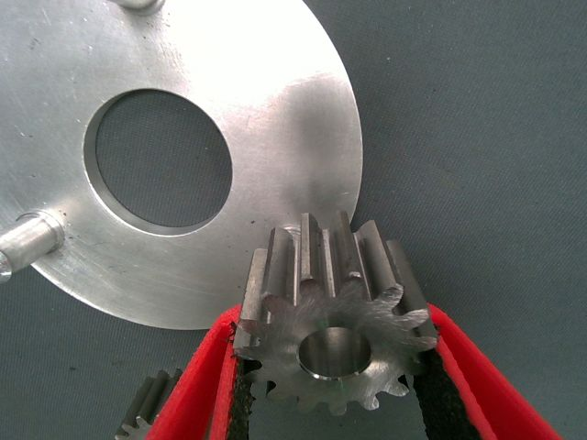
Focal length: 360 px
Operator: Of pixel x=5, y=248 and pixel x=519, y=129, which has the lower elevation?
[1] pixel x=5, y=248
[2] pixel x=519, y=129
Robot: 2
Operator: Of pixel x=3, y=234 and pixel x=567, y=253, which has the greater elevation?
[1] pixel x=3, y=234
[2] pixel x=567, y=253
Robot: 1
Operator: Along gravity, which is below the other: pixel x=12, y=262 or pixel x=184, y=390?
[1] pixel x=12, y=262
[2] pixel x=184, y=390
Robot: 1
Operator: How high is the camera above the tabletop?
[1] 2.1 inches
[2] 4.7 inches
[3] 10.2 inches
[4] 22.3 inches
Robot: 2
